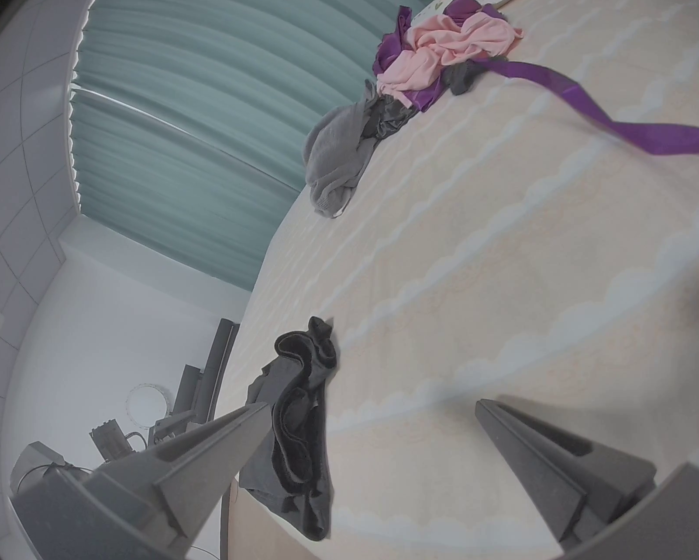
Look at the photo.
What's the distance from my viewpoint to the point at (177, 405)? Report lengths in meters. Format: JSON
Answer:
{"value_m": 1.752}
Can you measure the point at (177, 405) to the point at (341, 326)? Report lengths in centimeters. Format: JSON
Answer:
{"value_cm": 257.0}
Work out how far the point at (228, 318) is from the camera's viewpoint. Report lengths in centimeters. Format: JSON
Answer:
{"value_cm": 250.2}
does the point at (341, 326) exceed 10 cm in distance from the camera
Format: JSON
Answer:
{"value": true}
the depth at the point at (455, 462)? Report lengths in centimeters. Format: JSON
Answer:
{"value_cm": 8.3}
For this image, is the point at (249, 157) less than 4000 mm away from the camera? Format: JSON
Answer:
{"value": true}
